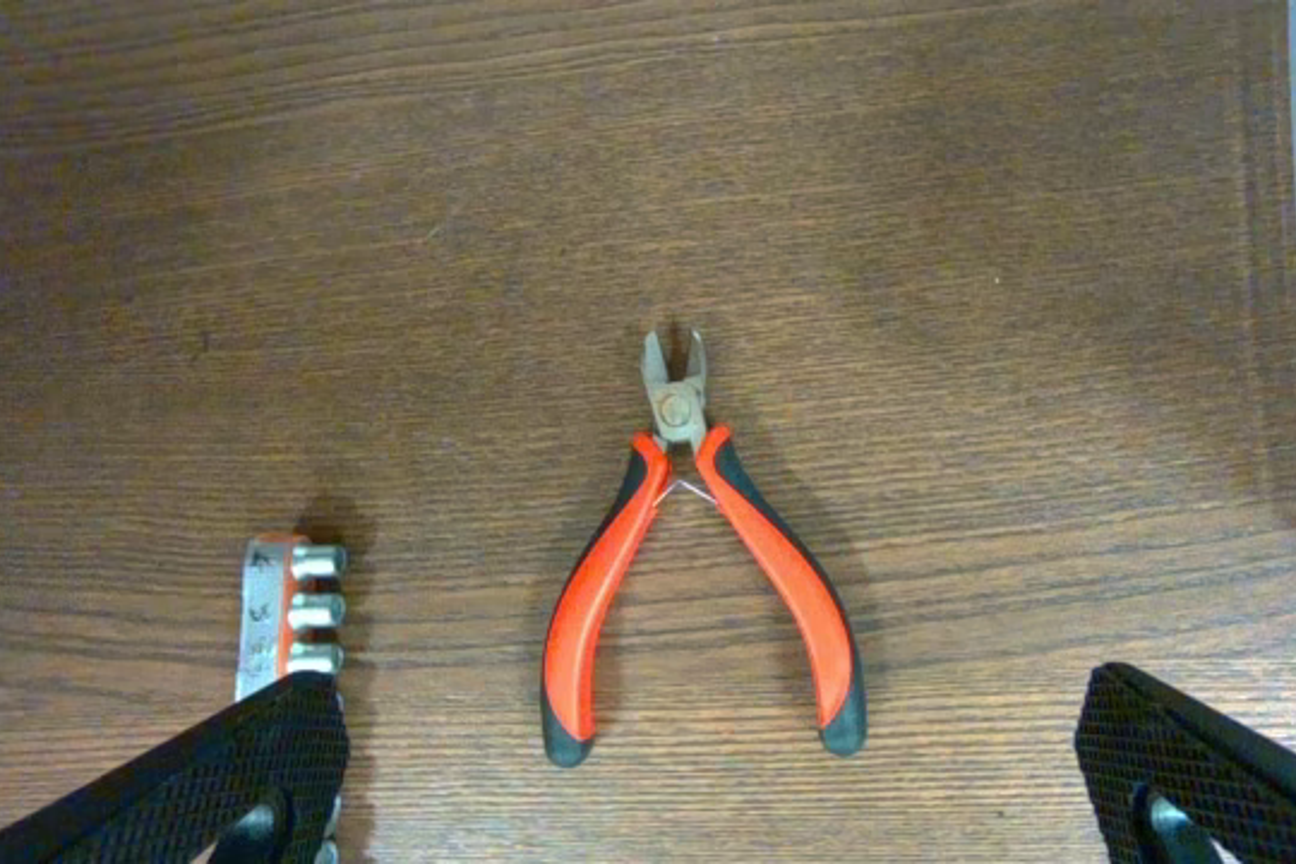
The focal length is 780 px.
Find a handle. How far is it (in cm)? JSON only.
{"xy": [798, 577], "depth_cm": 18.1}
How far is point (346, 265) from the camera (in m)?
0.223
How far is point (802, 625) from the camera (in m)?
0.180
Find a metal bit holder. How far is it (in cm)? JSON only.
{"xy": [291, 572], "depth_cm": 19.7}
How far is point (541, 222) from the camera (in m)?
0.216
